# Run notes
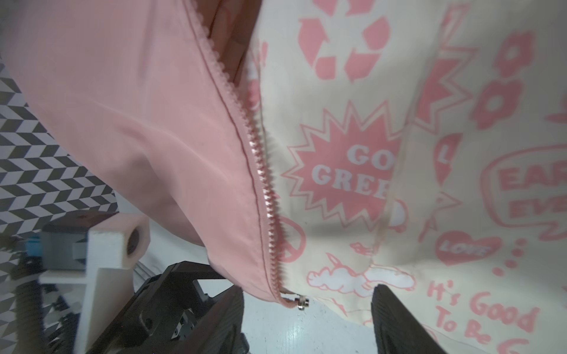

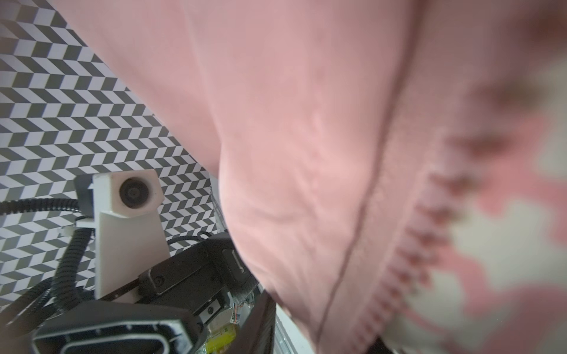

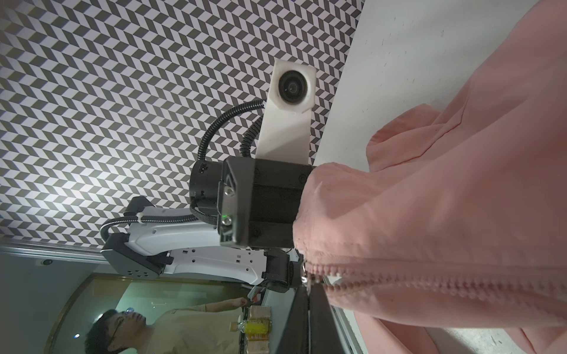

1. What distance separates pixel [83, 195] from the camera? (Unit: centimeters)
60 cm.
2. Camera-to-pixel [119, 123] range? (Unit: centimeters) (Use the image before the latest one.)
46 cm.
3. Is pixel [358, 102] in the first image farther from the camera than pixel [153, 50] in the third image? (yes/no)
No.
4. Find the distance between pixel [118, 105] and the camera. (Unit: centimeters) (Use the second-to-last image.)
45 cm.
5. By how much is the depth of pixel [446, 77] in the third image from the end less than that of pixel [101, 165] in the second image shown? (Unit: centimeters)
39 cm.
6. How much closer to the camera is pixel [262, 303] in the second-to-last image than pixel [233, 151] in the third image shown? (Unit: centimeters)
59 cm.
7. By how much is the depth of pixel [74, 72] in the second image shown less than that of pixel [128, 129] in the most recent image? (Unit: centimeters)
18 cm.
